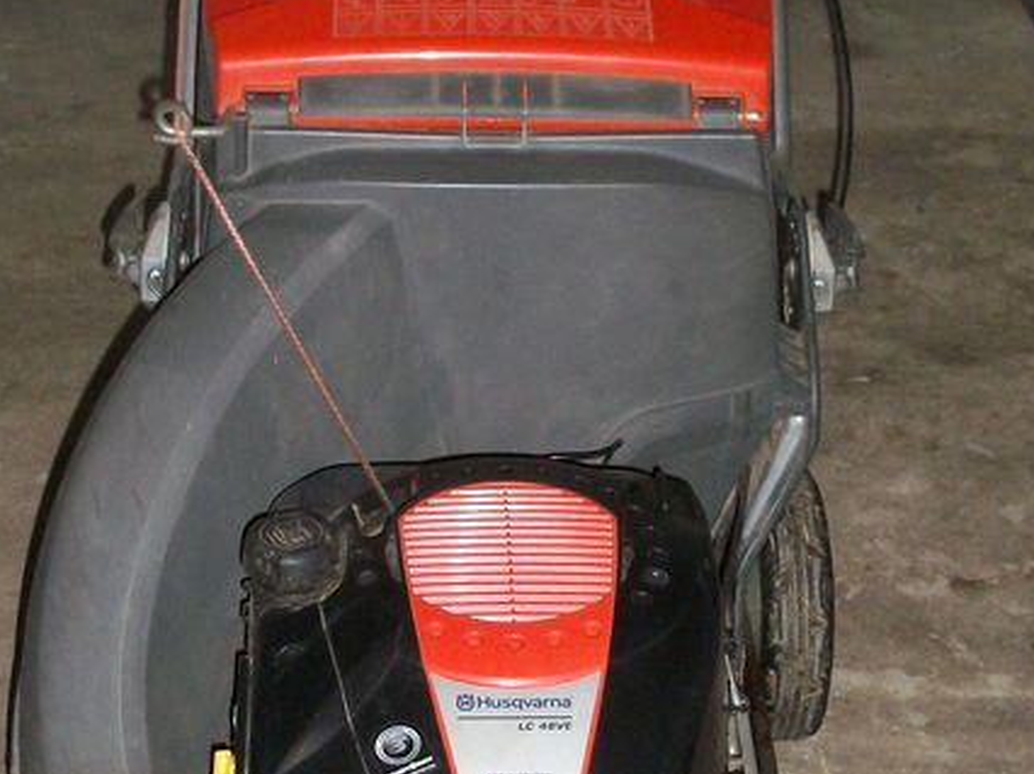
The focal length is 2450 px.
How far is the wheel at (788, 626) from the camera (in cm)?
201.2
